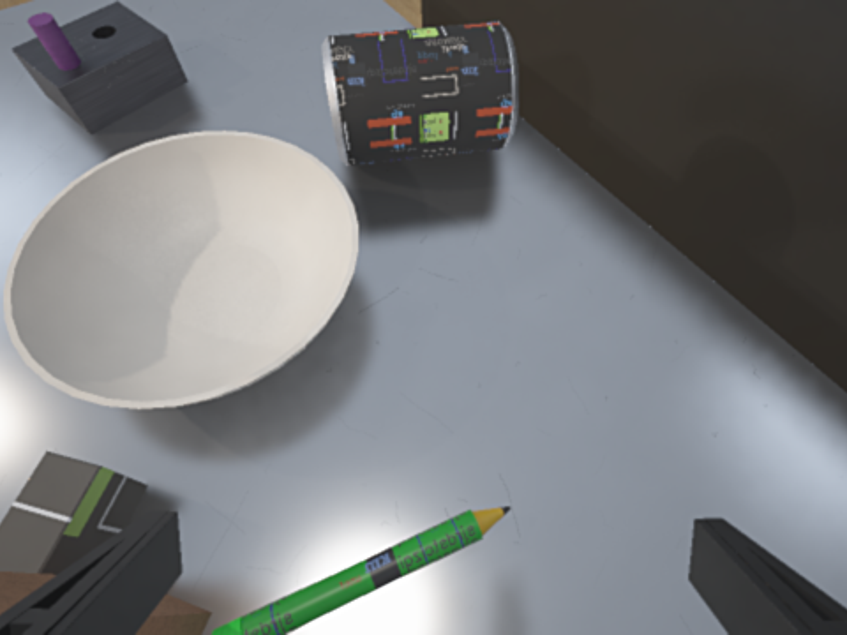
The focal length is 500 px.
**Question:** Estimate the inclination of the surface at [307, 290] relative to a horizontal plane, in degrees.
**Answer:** 34 degrees

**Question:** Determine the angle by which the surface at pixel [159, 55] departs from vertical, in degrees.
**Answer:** 0 degrees

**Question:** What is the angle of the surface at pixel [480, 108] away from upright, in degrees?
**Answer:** 22 degrees

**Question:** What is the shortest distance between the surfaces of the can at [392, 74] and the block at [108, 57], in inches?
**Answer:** 4.8 inches

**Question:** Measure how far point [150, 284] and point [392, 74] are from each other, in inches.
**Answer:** 7.1 inches

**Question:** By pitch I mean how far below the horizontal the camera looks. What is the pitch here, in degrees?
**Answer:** 60 degrees

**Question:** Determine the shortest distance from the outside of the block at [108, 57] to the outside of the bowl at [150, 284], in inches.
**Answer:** 3.7 inches

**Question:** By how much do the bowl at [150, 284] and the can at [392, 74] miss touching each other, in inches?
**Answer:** 0.9 inches

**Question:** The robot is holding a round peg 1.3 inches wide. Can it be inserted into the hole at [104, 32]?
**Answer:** no

